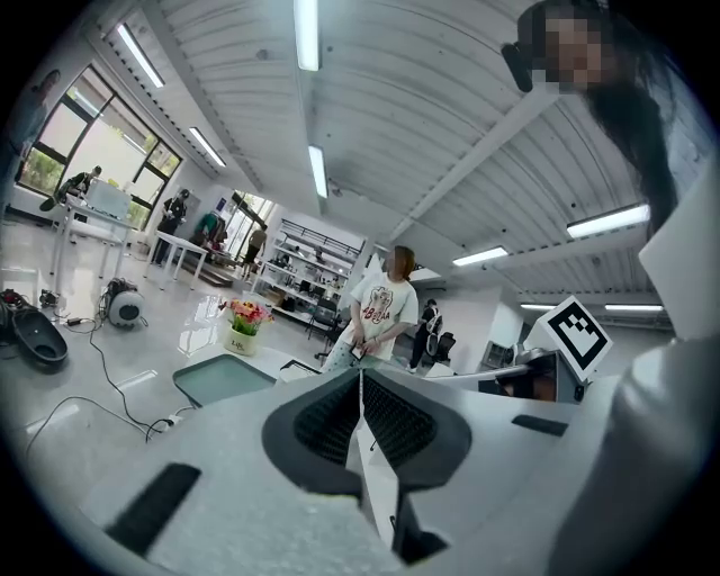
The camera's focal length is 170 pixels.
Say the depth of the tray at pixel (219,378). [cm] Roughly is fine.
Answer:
About 34 cm.
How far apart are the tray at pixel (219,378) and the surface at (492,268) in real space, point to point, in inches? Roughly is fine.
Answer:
About 163 in.
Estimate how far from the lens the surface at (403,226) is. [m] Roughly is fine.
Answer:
About 3.32 m.
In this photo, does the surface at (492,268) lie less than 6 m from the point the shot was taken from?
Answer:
Yes.
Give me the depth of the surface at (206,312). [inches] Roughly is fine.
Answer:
About 77 in.
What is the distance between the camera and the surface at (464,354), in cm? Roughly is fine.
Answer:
About 416 cm.
